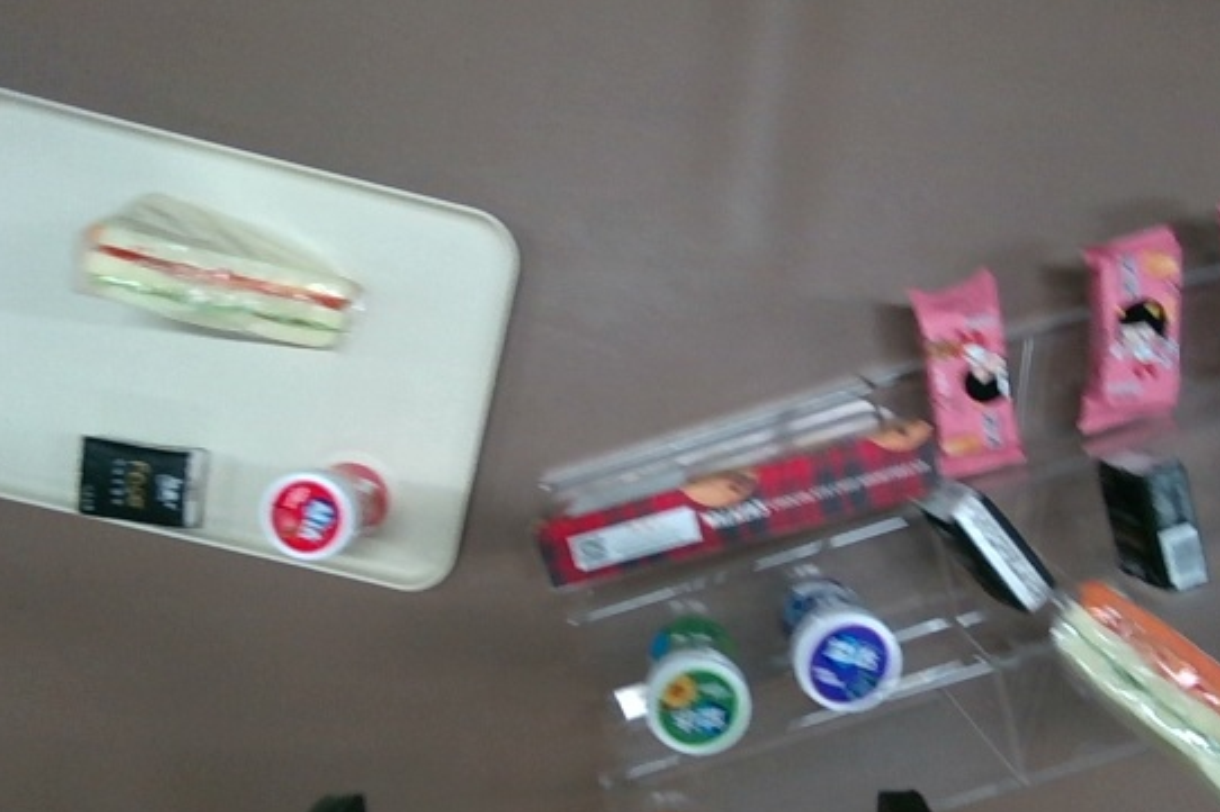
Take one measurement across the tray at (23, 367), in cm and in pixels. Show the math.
Physical size ≈ 26.0 cm
Edge pixels: (159, 530), (246, 153)
Size in pixels = √((246 − 159)² + (530 − 153)²) = 387 px
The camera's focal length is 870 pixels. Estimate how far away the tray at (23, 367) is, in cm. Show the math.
Distance = focal length × physical size / size in pixels = 870 × 26.0 / 387 = 58.4 cm
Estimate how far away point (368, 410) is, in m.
0.599
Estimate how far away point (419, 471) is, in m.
0.605
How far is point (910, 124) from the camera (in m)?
0.580
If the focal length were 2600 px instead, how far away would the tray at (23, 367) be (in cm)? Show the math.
Distance = focal length × physical size / size in pixels = 2600 × 26.0 / 387 = 174.7 cm
